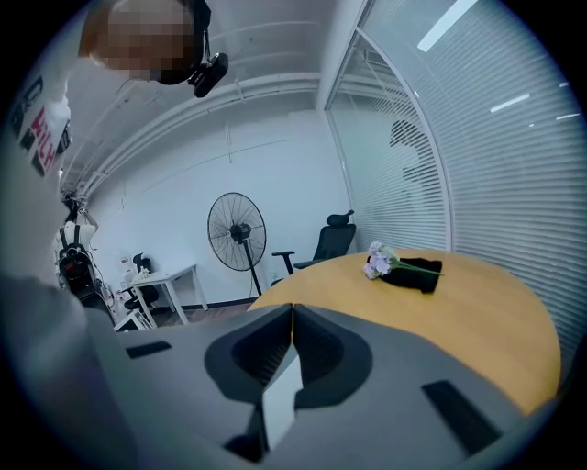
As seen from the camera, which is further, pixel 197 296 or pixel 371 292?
pixel 197 296

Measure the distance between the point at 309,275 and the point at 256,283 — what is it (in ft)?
3.151

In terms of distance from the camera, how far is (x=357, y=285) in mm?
491

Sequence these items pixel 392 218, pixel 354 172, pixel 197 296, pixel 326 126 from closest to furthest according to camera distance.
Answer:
pixel 392 218, pixel 354 172, pixel 326 126, pixel 197 296

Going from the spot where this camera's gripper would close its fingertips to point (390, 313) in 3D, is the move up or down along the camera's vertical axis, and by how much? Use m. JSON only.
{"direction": "down", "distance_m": 0.162}

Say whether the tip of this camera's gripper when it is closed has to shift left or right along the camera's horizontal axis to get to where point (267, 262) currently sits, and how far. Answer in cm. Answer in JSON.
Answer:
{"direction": "left", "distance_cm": 37.1}

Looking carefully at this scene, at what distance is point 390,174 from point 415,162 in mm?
250

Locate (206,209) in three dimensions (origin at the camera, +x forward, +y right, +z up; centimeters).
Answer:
(171.1, -123.1, 35.1)

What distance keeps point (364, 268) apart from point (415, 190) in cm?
62.0

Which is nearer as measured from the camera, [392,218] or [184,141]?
[392,218]

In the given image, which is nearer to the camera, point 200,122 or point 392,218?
point 392,218

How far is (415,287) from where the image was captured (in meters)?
0.357

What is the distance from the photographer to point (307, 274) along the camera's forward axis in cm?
70.5

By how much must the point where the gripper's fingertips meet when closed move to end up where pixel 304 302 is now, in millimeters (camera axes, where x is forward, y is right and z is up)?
(358, 38, -189)

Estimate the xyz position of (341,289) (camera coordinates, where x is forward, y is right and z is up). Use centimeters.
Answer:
(49.5, 17.8, -21.0)

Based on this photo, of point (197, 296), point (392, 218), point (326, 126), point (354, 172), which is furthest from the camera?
point (197, 296)

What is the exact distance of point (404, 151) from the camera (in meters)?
0.646

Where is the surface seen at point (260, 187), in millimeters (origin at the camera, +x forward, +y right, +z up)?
(1718, -462, 618)

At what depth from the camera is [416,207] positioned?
26.87 inches

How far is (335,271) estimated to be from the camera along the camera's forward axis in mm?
672

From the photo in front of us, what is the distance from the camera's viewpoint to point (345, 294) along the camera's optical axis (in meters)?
0.458

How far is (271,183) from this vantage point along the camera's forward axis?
1717mm

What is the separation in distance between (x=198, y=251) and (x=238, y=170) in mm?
1287

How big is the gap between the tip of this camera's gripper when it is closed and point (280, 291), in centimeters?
51.9

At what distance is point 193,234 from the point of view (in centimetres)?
172.9

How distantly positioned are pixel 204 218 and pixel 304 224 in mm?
1390

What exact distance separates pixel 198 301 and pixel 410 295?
8.284 ft
